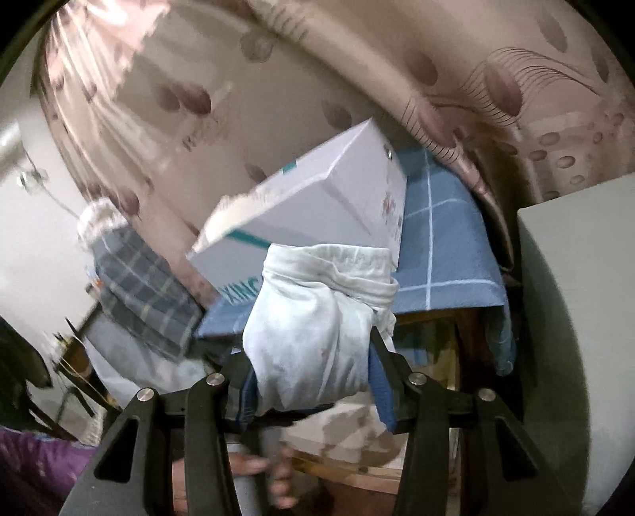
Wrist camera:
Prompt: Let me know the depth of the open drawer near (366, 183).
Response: I can't find the open drawer in this picture.

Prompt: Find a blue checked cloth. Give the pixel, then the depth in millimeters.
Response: (443, 245), 203 millimeters

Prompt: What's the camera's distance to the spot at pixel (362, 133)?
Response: about 257 millimeters

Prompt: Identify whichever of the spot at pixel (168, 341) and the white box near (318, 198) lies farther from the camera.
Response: the spot at pixel (168, 341)

